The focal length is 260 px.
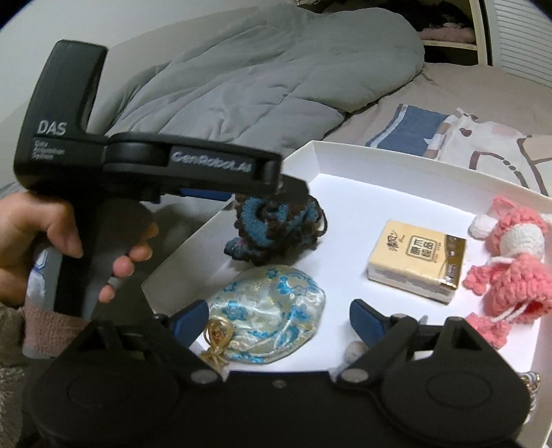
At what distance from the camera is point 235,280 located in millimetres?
211

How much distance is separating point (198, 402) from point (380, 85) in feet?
2.083

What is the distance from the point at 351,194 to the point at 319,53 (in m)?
0.484

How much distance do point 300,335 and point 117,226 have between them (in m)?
0.136

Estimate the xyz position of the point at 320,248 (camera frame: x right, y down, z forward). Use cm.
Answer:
(3.7, 0.8, 24.2)

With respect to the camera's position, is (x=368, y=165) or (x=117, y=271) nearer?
(x=117, y=271)

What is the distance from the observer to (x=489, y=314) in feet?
0.447

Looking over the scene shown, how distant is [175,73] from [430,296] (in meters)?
0.637

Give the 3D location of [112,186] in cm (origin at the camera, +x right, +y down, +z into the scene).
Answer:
(-7.9, -2.5, 9.9)

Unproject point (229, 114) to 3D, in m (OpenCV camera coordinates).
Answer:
(-0.074, -0.175, 0.326)

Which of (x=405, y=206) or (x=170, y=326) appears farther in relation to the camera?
(x=405, y=206)

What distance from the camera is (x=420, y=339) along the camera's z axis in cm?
8.0

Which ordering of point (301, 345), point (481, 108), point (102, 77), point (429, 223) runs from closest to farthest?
point (301, 345)
point (429, 223)
point (481, 108)
point (102, 77)

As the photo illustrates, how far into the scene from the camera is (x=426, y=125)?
0.351m

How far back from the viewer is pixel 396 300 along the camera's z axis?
0.179m

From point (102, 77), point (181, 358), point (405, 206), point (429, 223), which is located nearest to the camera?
point (181, 358)

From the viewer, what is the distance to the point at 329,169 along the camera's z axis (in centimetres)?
32.0

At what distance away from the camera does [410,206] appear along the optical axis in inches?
9.62

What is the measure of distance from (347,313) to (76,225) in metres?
0.192

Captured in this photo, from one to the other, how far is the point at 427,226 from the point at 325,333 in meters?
0.141

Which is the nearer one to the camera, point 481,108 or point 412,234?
point 412,234

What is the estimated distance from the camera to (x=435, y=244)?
17.3 centimetres

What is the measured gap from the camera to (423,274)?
0.526 feet
